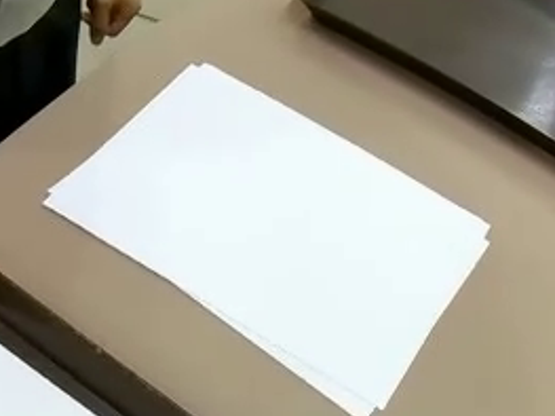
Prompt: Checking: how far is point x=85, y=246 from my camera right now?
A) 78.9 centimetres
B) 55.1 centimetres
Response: B

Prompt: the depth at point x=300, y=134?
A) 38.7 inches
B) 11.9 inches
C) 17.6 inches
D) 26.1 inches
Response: D

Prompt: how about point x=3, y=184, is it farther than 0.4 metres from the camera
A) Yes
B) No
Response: A

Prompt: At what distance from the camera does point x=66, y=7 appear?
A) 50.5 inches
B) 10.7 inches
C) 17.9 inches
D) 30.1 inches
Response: D

